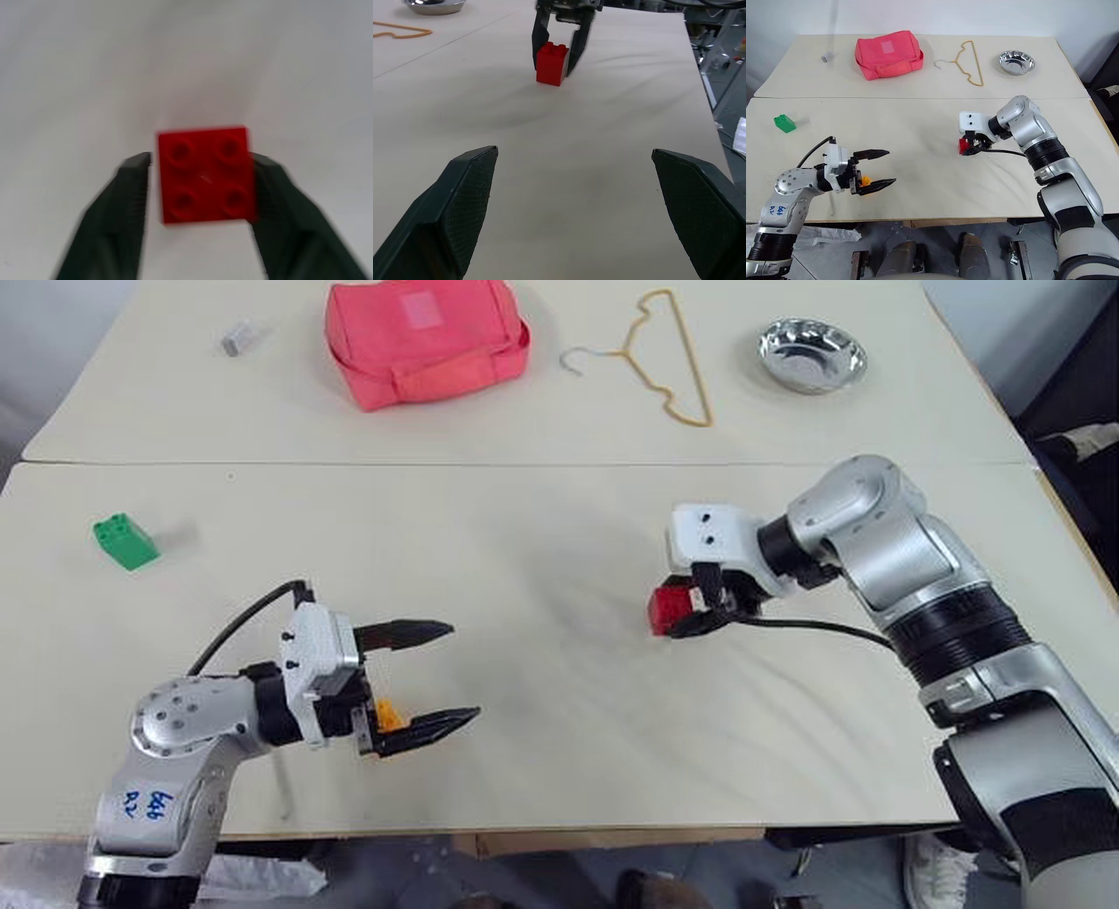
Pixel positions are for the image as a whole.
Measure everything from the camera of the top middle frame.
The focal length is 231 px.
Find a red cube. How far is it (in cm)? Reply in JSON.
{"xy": [551, 63], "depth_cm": 27.8}
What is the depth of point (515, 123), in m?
0.232
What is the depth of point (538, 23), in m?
0.288
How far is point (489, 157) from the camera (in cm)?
9.1
